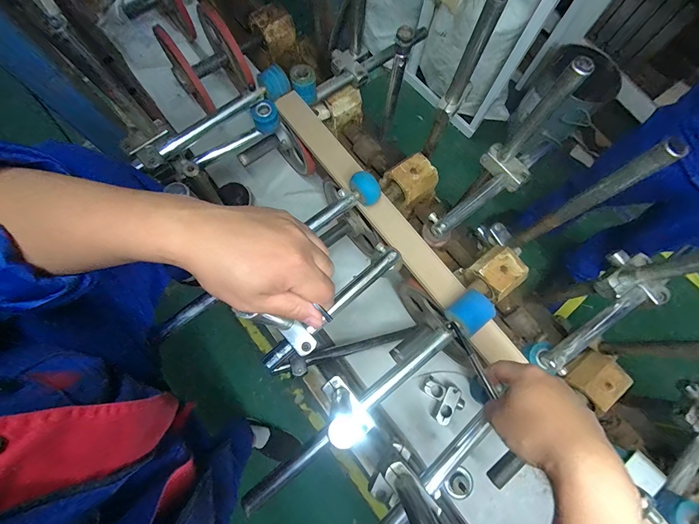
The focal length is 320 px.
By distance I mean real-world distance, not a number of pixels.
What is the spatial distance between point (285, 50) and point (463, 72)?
21.85 inches

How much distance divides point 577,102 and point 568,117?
6.5 centimetres

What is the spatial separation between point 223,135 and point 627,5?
6.920 feet

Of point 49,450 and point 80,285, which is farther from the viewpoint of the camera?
point 80,285

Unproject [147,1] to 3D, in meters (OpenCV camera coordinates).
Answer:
(-0.553, -0.714, 0.868)

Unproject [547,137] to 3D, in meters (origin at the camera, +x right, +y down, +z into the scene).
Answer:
(0.956, -0.600, 1.524)

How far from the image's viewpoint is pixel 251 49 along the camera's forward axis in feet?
2.671

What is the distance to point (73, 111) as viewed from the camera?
623mm

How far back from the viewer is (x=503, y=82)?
4.486 ft

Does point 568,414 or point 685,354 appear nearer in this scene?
point 568,414

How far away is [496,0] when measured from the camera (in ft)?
1.257

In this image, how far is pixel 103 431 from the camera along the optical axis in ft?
0.666

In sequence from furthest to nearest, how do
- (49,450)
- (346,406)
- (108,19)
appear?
(108,19)
(346,406)
(49,450)

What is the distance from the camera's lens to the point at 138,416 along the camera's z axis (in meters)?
0.231

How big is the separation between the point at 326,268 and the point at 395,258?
0.742ft

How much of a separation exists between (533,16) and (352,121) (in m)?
0.914

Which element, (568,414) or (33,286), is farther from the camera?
(568,414)

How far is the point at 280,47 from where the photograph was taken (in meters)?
0.808

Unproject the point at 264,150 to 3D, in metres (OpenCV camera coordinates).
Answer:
(-0.193, -0.253, 0.719)

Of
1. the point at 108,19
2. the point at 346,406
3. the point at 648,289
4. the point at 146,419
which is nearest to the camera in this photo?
the point at 146,419

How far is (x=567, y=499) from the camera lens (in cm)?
22.3

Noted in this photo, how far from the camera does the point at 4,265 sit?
199mm

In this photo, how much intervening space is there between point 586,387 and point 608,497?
1.386 ft
